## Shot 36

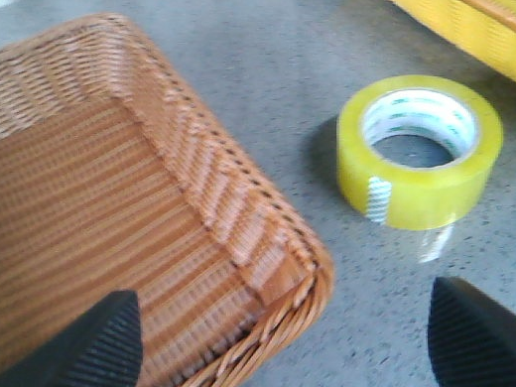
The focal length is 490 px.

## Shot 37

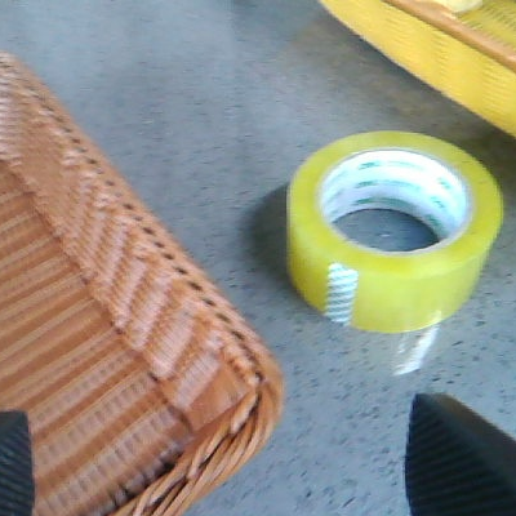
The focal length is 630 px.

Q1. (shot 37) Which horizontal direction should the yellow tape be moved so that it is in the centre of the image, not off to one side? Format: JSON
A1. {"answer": "left"}

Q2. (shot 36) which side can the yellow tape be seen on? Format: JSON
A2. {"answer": "right"}

